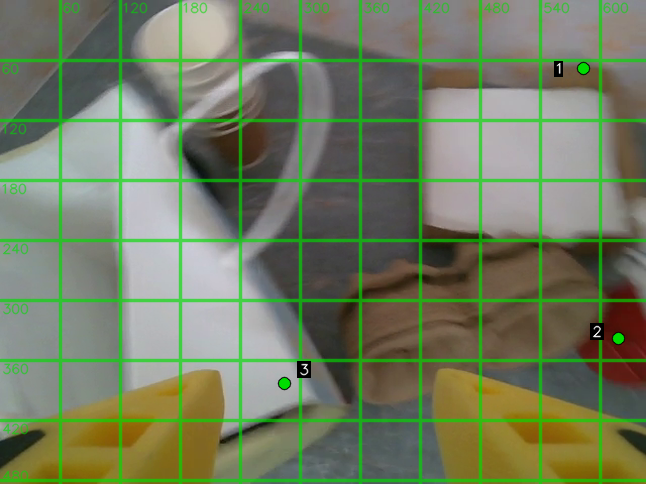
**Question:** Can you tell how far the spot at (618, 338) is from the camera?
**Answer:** 31.5 centimetres.

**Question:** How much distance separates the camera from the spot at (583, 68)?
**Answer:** 45.4 centimetres.

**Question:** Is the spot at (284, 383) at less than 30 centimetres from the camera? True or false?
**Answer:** True.

